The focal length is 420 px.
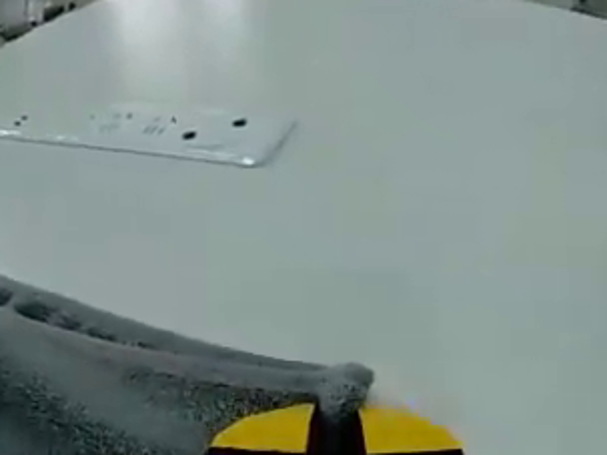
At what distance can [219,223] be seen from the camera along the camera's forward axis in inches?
7.66

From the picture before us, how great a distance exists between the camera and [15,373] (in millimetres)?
118

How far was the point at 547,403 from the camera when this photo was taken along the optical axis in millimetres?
116

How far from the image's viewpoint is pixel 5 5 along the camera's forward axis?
2262 mm

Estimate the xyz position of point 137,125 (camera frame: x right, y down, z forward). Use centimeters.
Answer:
(-11.9, -7.2, 28.0)

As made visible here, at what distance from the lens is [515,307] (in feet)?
0.483

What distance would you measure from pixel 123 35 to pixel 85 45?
0.058m

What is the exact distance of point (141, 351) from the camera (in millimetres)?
129

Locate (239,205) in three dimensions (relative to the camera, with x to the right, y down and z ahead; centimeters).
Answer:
(-3.1, -1.1, 20.4)

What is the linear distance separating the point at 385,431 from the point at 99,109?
1.066ft

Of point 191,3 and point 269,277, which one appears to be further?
point 191,3

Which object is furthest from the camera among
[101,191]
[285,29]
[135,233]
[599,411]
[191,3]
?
[191,3]

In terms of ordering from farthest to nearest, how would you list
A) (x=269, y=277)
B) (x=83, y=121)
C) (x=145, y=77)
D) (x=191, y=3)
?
(x=191, y=3) > (x=145, y=77) > (x=83, y=121) > (x=269, y=277)

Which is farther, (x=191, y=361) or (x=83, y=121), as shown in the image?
(x=83, y=121)

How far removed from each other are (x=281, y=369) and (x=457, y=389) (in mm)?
58

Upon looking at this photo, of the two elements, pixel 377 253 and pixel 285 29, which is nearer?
pixel 377 253

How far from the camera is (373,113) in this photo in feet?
0.877

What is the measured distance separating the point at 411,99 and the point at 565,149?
11.2 cm

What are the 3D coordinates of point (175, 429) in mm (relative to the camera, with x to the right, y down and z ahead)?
(-38, 59, 109)

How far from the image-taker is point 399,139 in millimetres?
241

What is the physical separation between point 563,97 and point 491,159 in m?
0.141

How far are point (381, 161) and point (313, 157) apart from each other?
3.7 cm

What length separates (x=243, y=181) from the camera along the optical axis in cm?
21.9
